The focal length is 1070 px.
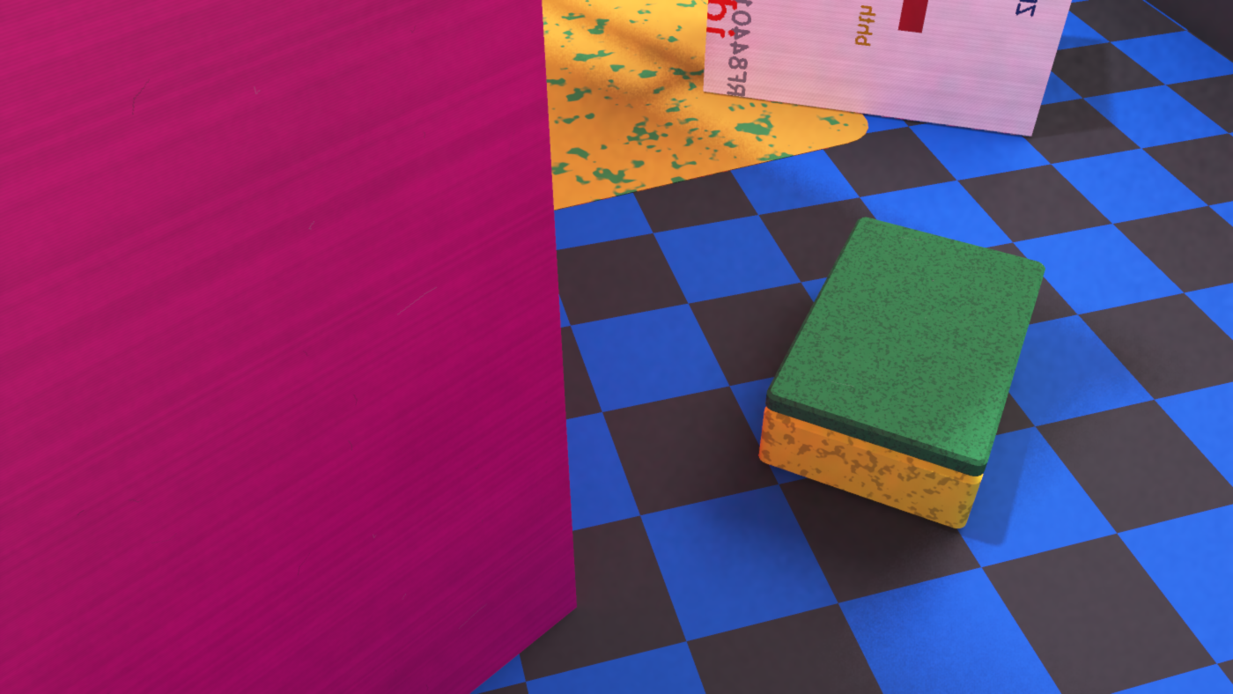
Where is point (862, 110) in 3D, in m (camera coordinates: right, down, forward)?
(0.098, -0.094, 0.427)

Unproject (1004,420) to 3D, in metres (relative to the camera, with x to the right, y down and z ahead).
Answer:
(0.111, 0.021, 0.307)

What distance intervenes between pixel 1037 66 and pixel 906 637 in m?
0.24

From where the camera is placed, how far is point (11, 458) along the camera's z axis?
5.18 inches

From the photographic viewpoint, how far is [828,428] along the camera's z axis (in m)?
0.27

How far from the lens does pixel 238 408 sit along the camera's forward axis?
0.503ft

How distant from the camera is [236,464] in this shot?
159 mm

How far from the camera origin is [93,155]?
0.12 meters

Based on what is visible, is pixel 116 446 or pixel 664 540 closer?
pixel 116 446

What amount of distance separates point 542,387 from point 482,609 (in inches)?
2.25

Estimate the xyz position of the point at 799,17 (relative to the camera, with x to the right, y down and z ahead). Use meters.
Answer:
(0.070, -0.126, 0.409)

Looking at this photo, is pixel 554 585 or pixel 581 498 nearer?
pixel 554 585

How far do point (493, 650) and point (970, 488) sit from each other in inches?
4.83

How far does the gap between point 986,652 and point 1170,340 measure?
13.7 centimetres

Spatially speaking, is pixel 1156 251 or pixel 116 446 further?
pixel 1156 251

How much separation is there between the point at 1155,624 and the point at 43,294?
0.25 metres

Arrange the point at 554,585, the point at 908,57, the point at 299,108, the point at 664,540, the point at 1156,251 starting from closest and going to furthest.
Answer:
1. the point at 299,108
2. the point at 554,585
3. the point at 664,540
4. the point at 1156,251
5. the point at 908,57

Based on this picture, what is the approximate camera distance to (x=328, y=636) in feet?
0.64

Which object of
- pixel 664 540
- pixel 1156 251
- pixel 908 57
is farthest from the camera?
pixel 908 57

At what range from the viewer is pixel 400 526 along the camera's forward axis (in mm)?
195

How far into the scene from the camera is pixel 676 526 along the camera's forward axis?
280 mm

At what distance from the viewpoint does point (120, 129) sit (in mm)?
121

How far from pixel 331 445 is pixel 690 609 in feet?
0.40
